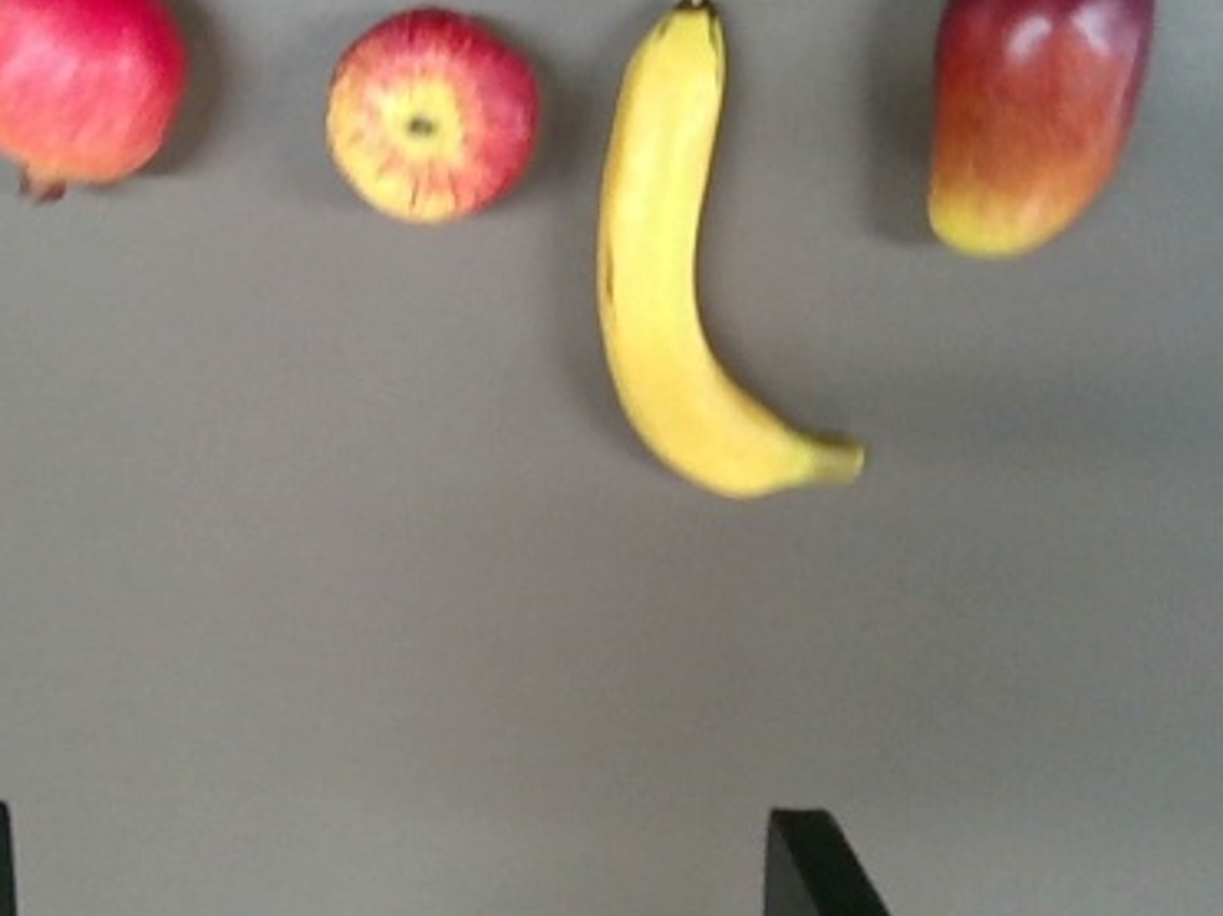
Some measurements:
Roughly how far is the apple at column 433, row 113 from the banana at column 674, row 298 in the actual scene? It comes to 11.1 centimeters.
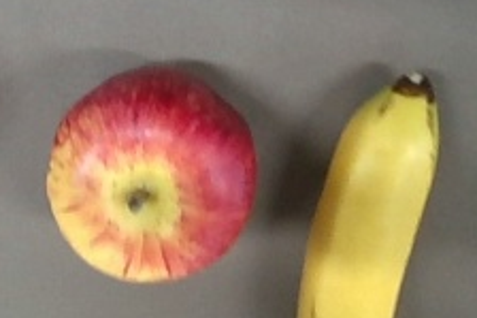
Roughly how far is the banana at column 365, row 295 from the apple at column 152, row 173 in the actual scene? It comes to 9.5 centimeters.
